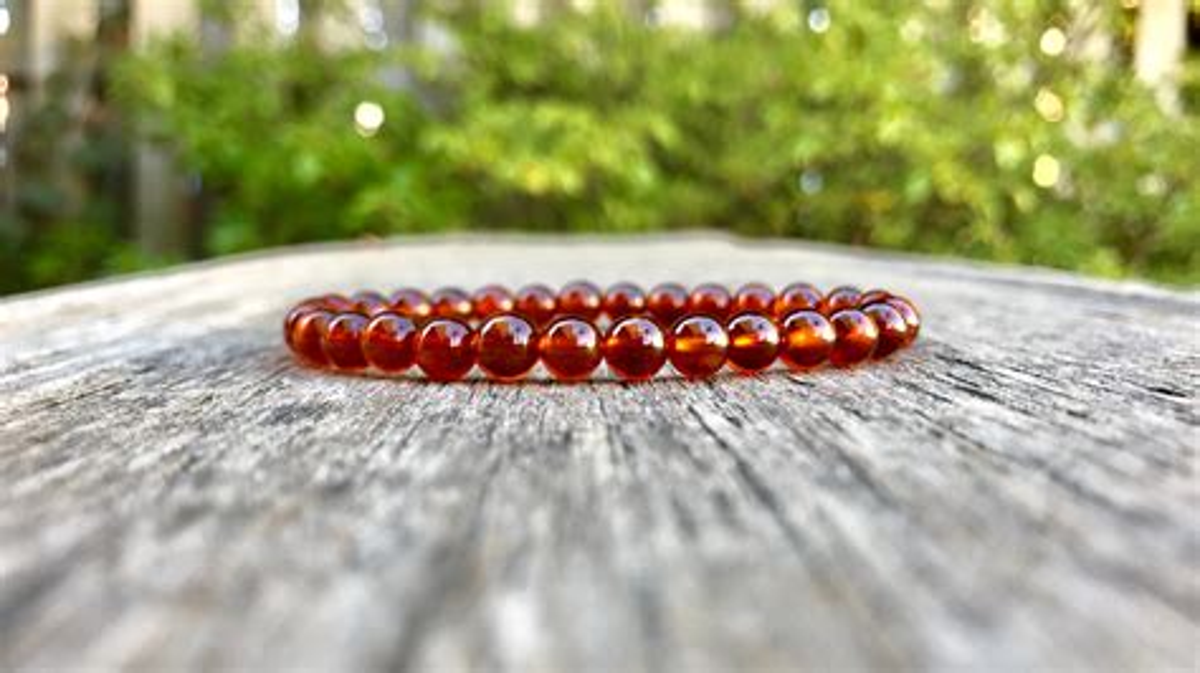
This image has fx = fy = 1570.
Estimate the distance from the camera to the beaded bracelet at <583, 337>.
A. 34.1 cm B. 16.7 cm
B. 16.7 cm
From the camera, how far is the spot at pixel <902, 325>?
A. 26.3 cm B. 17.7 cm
B. 17.7 cm
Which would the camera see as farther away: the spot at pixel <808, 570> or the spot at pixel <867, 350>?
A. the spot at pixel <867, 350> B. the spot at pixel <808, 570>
A. the spot at pixel <867, 350>
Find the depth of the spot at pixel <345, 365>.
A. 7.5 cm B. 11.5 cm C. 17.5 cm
C. 17.5 cm
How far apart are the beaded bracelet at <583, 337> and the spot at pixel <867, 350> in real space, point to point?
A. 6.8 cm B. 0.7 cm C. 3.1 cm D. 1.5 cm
C. 3.1 cm
